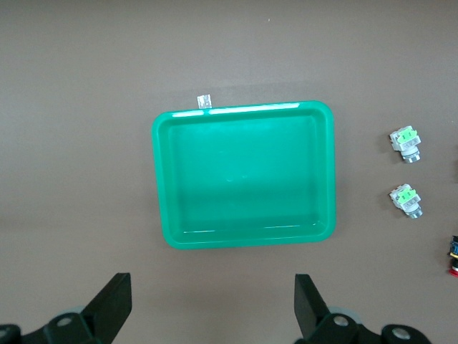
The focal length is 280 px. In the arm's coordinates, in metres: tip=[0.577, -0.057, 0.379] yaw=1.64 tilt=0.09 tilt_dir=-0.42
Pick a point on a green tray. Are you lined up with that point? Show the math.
Green tray: pixel (245, 178)
Where the gripper would land: (234, 174)
Error right in the picture ≈ 0.023 m
Error up in the picture ≈ -0.010 m
Picture right, in the arm's axes = (cos(yaw), sin(yaw)) = (cos(1.64), sin(1.64)) = (-0.069, 0.998)
Picture up, in the arm's axes = (-sin(yaw), cos(yaw)) = (-0.998, -0.069)
Move = error right * picture right + error up * picture up = 0.023 * (-0.069, 0.998) + (-0.010) * (-0.998, -0.069) = (0.008, 0.024) m
Target = tip + move = (0.577, -0.057) + (0.008, 0.024) = (0.585, -0.033) m
Length of the move = sqrt(0.008^2 + 0.024^2) = 0.025 m
Lined up (within 0.02 m)? 0.025 >= 0.02, so no
